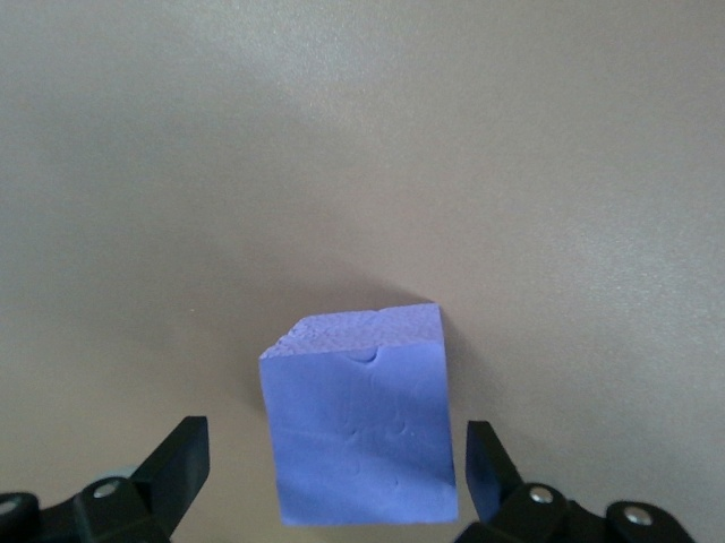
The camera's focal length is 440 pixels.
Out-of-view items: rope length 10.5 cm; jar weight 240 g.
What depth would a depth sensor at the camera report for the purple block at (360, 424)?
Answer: The camera is 13.6 centimeters from the purple block at (360, 424).
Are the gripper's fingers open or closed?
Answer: Open, spread apart
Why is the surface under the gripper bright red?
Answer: The surface isn't bright red; it is a plain greyish beige.
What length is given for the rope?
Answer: The rope's length is given as 10.5 cm.
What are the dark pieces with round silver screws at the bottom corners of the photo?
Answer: They are the fingers of a gripper.
